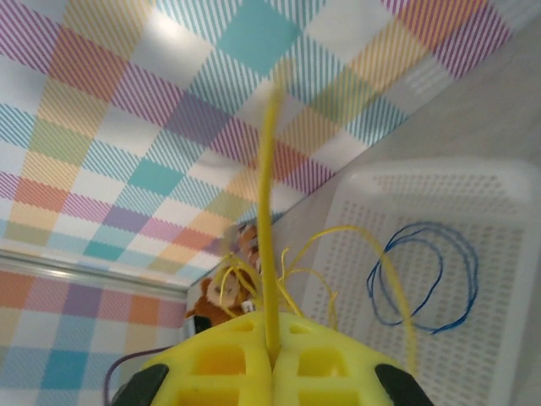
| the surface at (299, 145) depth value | 24.5 inches |
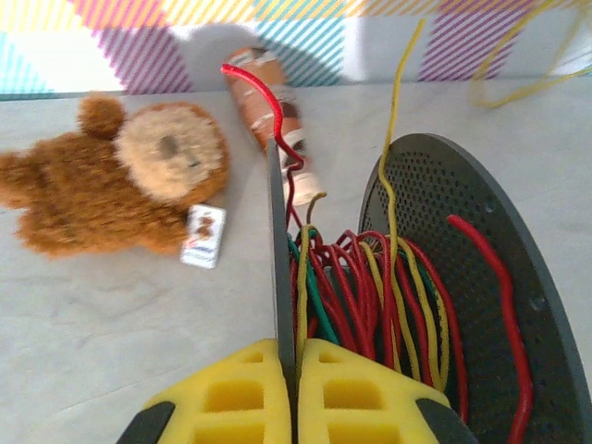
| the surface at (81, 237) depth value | 11.5 inches |
